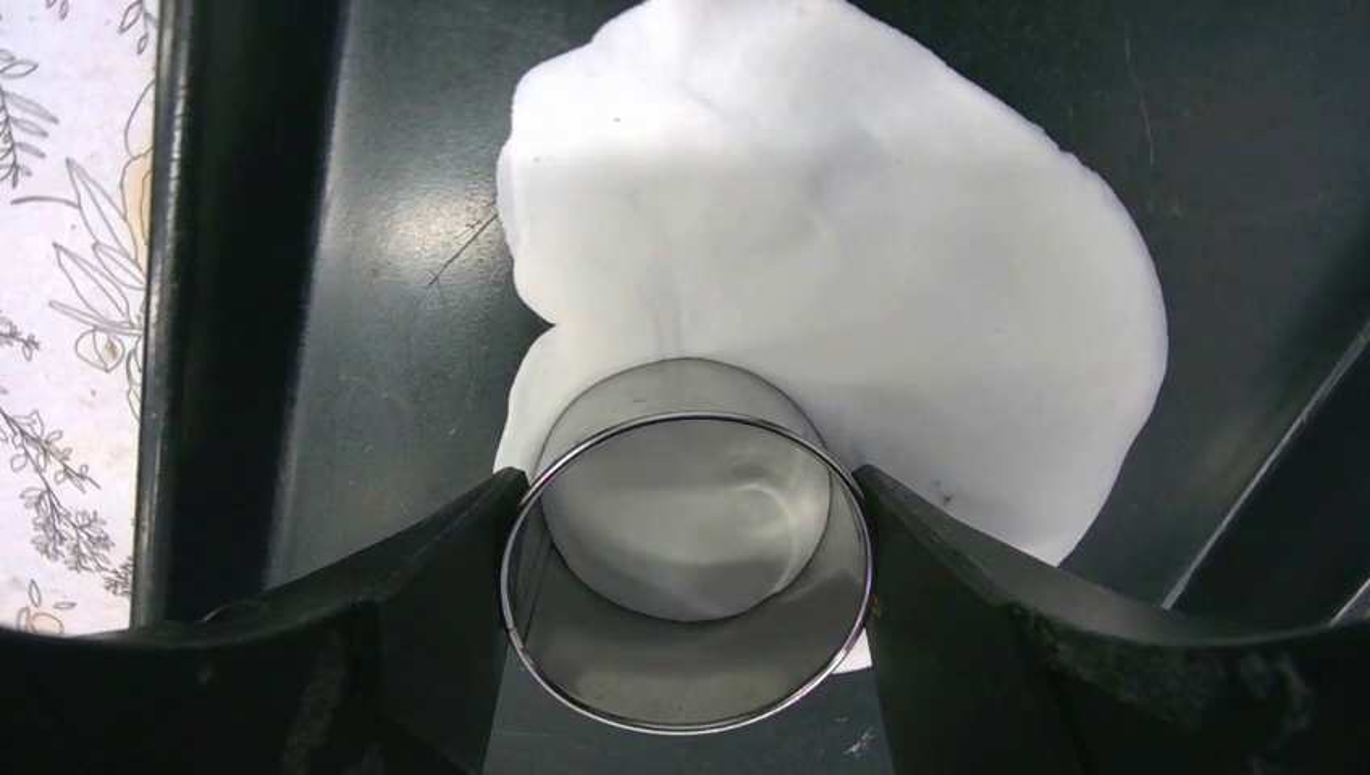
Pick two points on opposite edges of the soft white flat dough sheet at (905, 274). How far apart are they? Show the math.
True size ≈ 12.9 cm
Edges: (499, 203), (1165, 320)
Size in the image = √((1165 − 499)² + (320 − 203)²) = 676 px
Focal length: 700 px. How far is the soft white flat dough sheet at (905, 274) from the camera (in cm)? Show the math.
Distance from the camera = focal length × true size ÷ size in the image = 700 × 12.9 ÷ 676 = 13.4 cm
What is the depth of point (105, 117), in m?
0.127
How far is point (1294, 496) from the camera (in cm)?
15.1
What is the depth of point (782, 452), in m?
0.140
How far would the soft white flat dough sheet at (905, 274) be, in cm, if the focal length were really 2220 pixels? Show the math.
Distance from the camera = focal length × true size ÷ size in the image = 2220 × 12.9 ÷ 676 = 42.4 cm
